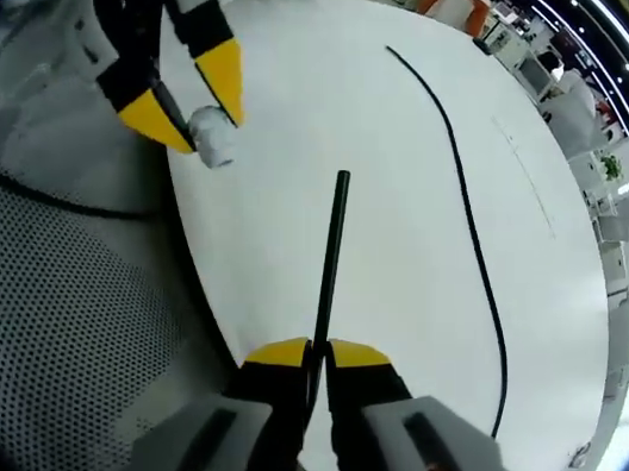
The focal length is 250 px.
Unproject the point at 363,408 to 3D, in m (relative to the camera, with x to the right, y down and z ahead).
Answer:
(0.014, 0.051, 0.060)

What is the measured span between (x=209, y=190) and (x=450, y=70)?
0.537 m

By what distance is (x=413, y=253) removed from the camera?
227mm

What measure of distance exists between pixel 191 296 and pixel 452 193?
29.4 cm

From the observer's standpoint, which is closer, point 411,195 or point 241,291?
point 241,291

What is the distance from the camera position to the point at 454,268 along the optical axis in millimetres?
237

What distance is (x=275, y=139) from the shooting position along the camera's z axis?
0.224m

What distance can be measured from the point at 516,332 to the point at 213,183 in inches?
15.74

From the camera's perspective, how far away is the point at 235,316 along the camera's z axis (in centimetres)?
17.1

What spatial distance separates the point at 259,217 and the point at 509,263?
323 millimetres

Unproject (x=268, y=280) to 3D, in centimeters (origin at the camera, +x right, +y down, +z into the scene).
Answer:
(-3.5, 3.4, 18.6)

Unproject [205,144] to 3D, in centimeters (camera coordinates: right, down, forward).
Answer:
(-5.2, -4.3, 10.5)

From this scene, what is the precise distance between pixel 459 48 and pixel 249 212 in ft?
2.556

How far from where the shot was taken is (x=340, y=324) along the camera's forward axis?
190 millimetres

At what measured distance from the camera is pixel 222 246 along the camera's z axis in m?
0.183

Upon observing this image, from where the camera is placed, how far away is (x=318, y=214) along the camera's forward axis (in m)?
0.212

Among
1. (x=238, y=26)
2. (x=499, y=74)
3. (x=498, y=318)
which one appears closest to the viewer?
(x=498, y=318)

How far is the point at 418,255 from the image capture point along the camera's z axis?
22.8 cm

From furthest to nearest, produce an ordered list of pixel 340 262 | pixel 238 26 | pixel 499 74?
1. pixel 499 74
2. pixel 238 26
3. pixel 340 262

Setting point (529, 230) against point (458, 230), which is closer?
point (458, 230)

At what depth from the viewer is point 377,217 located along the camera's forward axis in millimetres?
228

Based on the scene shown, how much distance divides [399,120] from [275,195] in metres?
0.193

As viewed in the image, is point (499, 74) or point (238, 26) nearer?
point (238, 26)
